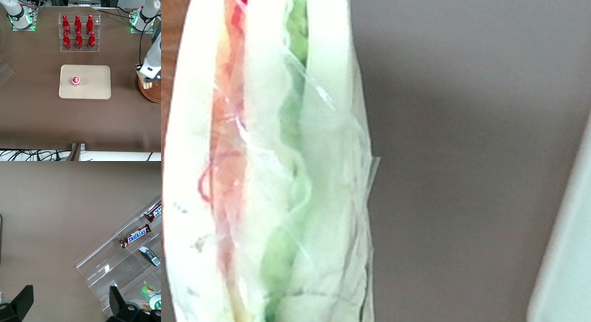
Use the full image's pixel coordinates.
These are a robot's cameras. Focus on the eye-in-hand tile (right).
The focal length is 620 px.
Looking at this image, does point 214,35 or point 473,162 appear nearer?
point 214,35

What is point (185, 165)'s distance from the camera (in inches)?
5.48

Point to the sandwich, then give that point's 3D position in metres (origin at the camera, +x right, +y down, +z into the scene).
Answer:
[269,205], at (-0.024, 0.010, 0.135)

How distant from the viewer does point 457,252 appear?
1.484ft

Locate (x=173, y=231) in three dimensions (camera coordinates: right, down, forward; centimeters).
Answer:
(-4.6, 1.6, 13.8)

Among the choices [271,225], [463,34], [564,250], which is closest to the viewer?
[271,225]

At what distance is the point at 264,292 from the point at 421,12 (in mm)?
307

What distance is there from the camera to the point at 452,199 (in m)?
0.442

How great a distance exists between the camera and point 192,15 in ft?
0.502

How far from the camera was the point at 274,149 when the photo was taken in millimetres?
137

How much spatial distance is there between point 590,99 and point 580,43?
0.037 metres

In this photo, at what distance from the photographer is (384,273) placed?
46.2cm

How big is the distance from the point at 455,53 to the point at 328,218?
0.291 metres

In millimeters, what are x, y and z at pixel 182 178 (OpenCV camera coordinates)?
(-44, 4, 139)

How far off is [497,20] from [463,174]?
105 millimetres

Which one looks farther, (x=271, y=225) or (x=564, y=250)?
(x=564, y=250)

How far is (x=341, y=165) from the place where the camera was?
0.472 ft

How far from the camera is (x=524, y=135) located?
1.392ft
